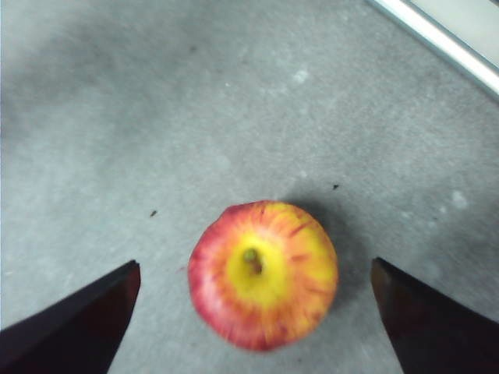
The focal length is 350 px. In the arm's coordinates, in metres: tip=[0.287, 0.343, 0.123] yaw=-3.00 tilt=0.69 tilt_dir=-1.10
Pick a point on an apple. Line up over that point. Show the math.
Apple: pixel (263, 273)
Going straight down, the gripper lands at: (275, 273)
Offset right in the image ≈ -0.006 m
Offset up in the image ≈ 0.001 m
Image right, in the arm's axes = (cos(yaw), sin(yaw)) = (cos(-3.00), sin(-3.00)) = (-0.990, -0.141)
Image up, in the arm's axes = (-sin(yaw), cos(yaw)) = (0.141, -0.990)
Move = offset right × image right + offset up × image up = -0.006 × (-0.990, -0.141) + 0.001 × (0.141, -0.990) = (0.006, 0.000) m
Target = tip + move = (0.287, 0.343) + (0.006, 0.000) = (0.293, 0.343) m
Length of the move = √(0.006² + 0.000²) = 0.006 m
Lined up before the move (within 0.02 m)? 0.006 < 0.02, so yes
